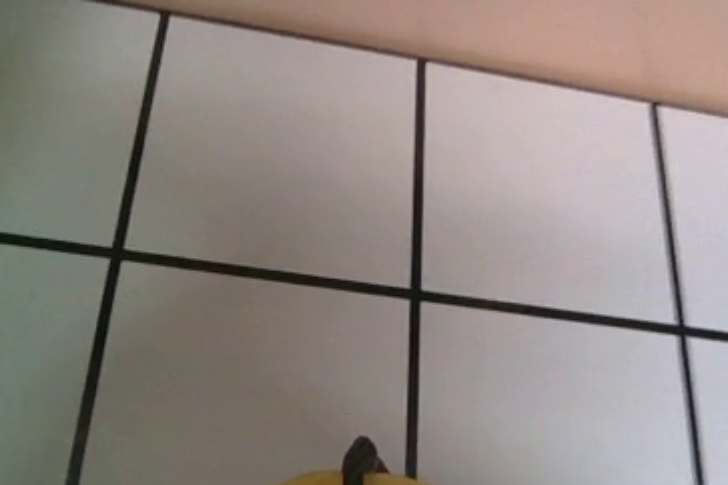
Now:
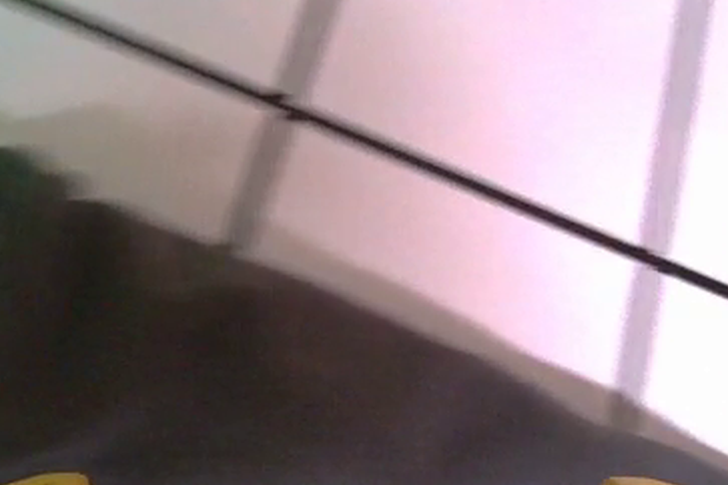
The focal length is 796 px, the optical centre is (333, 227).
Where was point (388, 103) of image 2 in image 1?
out of view
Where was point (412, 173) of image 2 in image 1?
out of view
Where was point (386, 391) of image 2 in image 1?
out of view
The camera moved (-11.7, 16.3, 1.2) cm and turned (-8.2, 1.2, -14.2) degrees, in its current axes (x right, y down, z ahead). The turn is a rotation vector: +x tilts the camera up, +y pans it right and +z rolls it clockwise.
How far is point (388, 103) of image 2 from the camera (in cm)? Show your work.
Same point in image 1: out of view, so can't triangulate
Depth ≈ 18.6 cm
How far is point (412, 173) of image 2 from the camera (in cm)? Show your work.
Same point in image 1: out of view, so can't triangulate
Depth ≈ 18.4 cm
